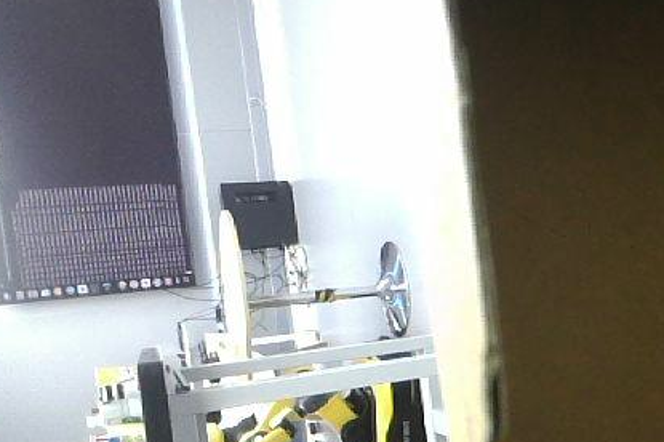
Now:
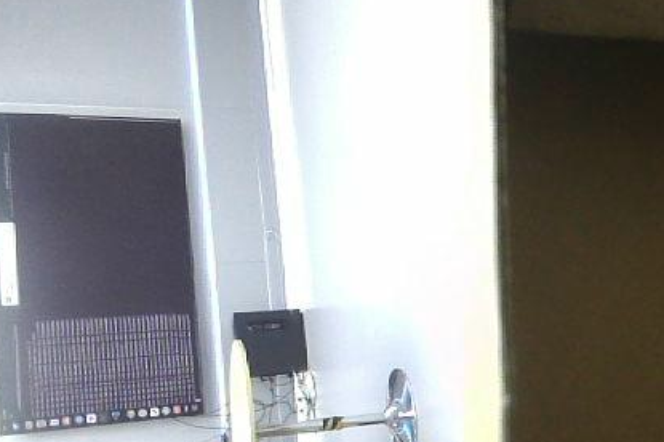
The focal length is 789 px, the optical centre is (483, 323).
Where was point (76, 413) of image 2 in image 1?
[66, 284]
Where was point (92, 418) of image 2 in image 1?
[83, 289]
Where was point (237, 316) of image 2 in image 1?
[224, 187]
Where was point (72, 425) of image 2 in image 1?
[64, 295]
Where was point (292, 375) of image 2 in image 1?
[282, 248]
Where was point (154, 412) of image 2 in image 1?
[145, 283]
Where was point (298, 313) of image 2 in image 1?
[286, 184]
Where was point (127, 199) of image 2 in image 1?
[103, 61]
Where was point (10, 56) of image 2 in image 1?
out of view
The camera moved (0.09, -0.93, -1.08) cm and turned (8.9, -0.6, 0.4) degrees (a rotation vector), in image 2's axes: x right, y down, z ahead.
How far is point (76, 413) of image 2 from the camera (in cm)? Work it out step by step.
Match in image 1: (66, 284)
Lens distortion: small
With the camera's turn undone = (66, 284) rotated by (-8.9, 0.6, -0.4) degrees = (75, 410)
Parallax in y = 410 - 413 = -3 px, too small to triangulate
Estimated depth ≈ 434.3 cm
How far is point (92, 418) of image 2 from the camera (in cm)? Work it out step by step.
Match in image 1: (83, 289)
Lens distortion: small
With the camera's turn undone = (83, 289) rotated by (-8.9, 0.6, -0.4) degrees = (91, 415)
Parallax in y = 415 - 418 = -3 px, too small to triangulate
Estimated depth ≈ 435.6 cm
